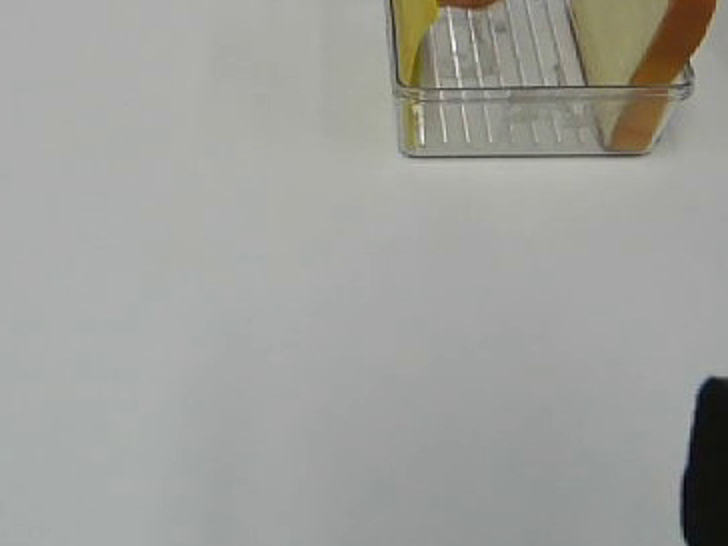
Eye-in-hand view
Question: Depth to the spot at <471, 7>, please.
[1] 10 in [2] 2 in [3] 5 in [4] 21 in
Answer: 4

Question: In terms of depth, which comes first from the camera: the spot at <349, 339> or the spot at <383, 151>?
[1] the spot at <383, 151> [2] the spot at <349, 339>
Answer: 2

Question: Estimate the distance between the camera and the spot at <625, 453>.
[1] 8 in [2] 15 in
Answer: 2

